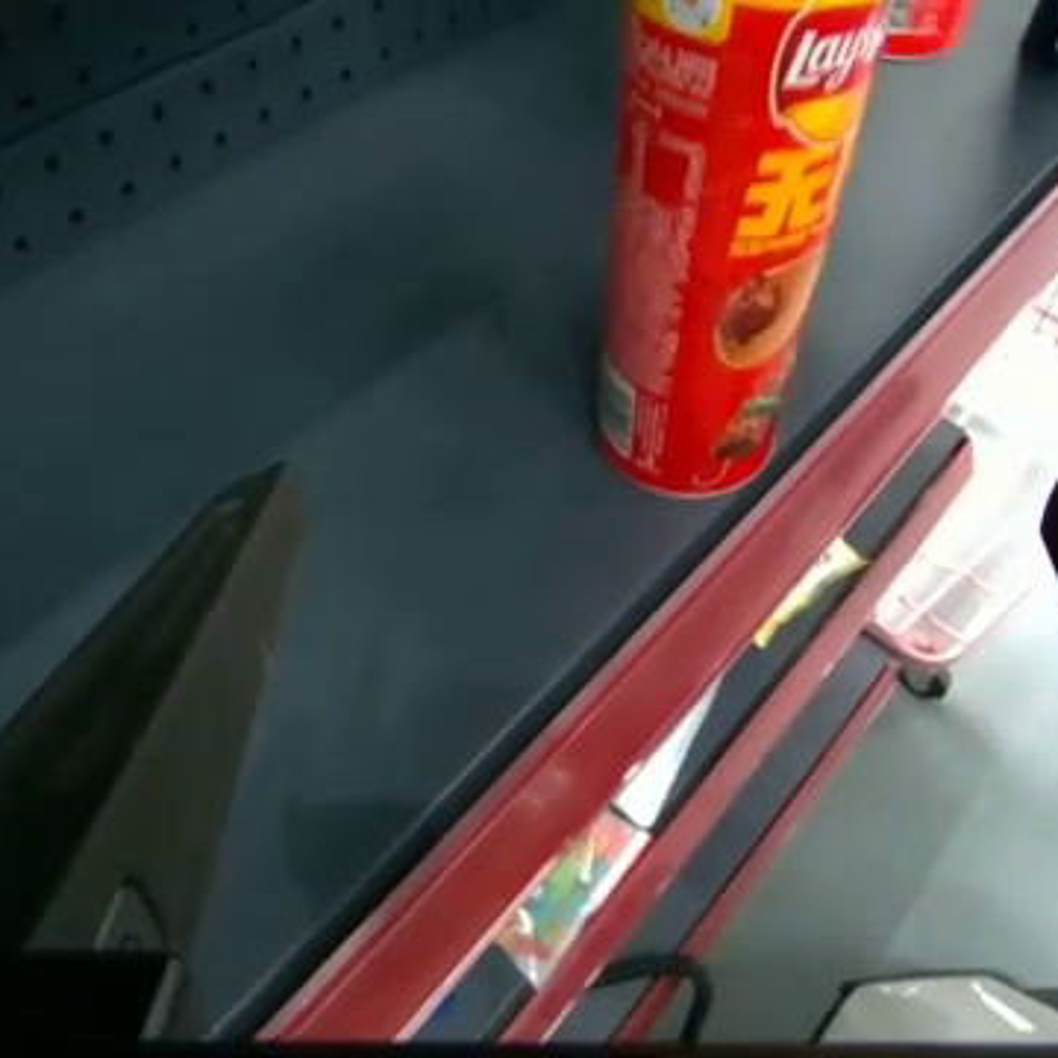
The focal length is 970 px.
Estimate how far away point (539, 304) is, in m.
0.404
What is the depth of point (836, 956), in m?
1.172
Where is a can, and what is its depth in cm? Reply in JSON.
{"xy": [747, 72], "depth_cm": 23.4}
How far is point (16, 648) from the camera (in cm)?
30.6
